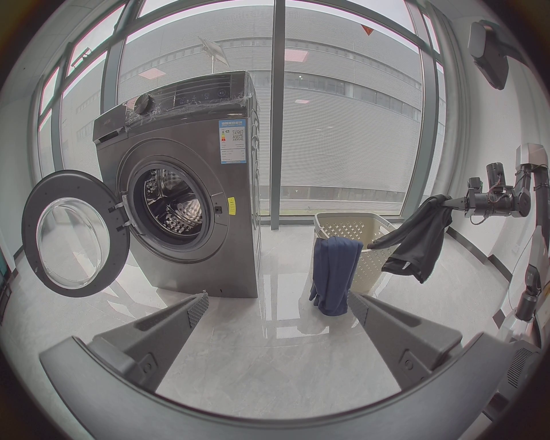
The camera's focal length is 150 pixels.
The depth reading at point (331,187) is 125.4 cm.
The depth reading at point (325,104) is 92.3 cm.
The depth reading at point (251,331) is 52.2 cm.
